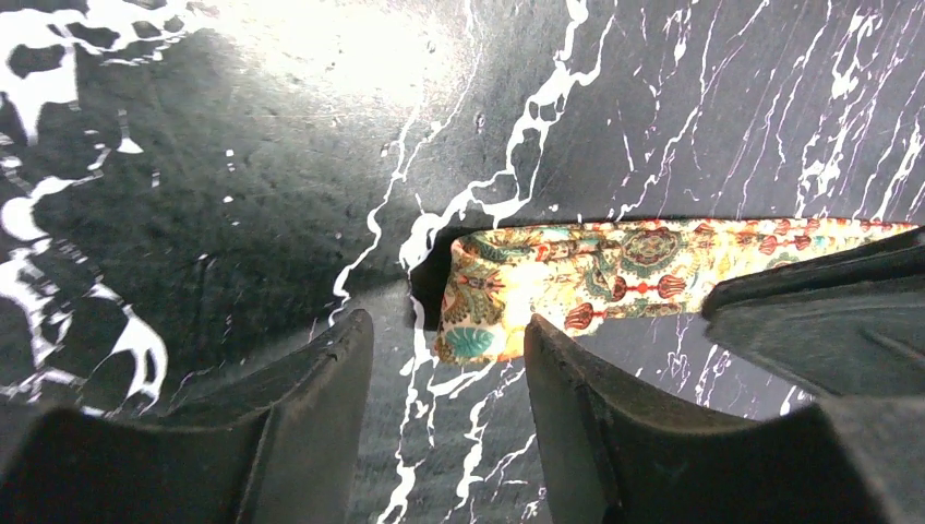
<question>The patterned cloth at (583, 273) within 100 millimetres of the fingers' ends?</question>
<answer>yes</answer>
